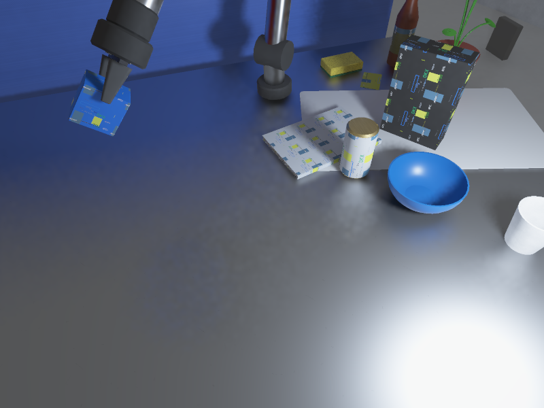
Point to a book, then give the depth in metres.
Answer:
(311, 142), 0.886 metres

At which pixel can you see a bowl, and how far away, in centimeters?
(427, 182), 80.1 centimeters

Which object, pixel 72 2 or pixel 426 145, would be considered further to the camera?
pixel 72 2

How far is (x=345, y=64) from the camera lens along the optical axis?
1089mm

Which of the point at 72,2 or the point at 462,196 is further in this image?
the point at 72,2

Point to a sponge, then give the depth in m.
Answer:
(341, 64), 1.090 m

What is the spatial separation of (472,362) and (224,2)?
1103 millimetres

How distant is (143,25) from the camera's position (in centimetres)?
51.6

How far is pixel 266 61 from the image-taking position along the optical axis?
95.8 centimetres

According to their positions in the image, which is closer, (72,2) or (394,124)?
(394,124)

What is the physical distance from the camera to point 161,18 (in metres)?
1.08

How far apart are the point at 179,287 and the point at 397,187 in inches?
19.24

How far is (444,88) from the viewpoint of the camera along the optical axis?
0.77 metres

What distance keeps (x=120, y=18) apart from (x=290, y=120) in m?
0.53

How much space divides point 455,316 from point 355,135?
0.37 metres

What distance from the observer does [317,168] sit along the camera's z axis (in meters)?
0.83

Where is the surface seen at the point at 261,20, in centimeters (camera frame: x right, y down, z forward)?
(-3.4, -58.7, 117.7)

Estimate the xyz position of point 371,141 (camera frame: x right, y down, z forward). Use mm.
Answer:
(201, -125, 740)

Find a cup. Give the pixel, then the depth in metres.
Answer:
(523, 230), 0.646 metres

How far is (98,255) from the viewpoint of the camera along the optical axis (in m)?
0.70

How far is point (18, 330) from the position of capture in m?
0.61
